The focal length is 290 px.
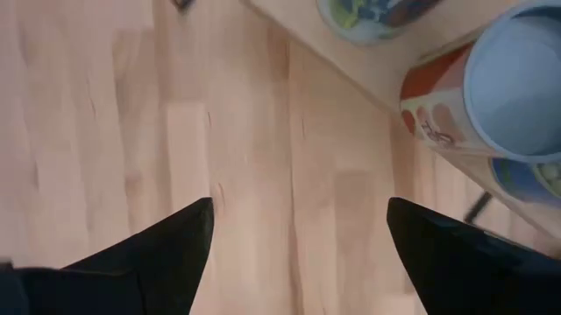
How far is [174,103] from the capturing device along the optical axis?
0.305 m

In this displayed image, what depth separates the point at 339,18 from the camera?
0.160 m

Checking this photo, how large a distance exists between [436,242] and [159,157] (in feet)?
0.943

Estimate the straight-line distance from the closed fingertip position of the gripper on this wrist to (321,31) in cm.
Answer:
10.8

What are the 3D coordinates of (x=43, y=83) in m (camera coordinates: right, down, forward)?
(-0.247, -0.080, 0.295)

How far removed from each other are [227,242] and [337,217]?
12.8 centimetres

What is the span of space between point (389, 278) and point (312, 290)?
93 mm

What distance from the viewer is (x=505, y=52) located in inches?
4.80

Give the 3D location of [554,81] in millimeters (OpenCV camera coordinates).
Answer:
(121, -34, 123)

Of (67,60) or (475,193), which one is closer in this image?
(67,60)

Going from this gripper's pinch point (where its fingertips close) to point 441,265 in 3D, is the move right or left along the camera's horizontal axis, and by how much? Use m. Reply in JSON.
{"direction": "right", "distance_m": 0.035}

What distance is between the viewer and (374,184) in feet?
1.056

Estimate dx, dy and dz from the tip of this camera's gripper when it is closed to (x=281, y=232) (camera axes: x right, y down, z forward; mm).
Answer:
(-6, 65, 213)

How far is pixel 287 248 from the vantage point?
0.324 metres

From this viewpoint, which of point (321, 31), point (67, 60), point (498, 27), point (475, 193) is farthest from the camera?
point (475, 193)

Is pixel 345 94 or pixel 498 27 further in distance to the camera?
pixel 345 94

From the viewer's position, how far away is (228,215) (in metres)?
0.317

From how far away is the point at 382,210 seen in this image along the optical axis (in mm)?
325

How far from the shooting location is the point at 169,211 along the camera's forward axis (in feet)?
1.026

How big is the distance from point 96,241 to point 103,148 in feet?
0.338

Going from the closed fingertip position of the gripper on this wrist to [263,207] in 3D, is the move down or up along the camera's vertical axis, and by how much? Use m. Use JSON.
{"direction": "down", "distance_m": 0.036}

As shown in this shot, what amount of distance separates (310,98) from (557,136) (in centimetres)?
21.1

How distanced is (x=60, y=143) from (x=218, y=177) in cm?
17.2

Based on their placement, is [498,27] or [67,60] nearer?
[498,27]

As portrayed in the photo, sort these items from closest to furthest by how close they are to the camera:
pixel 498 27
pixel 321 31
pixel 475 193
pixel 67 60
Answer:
pixel 498 27 < pixel 321 31 < pixel 67 60 < pixel 475 193

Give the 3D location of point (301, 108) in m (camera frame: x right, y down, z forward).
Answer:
(0.025, -0.055, 0.311)

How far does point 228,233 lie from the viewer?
31.8 cm
